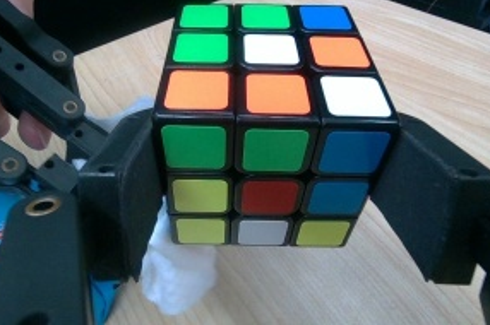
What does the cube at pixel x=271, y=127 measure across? 50 mm.
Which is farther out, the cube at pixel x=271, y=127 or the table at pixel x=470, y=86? The table.
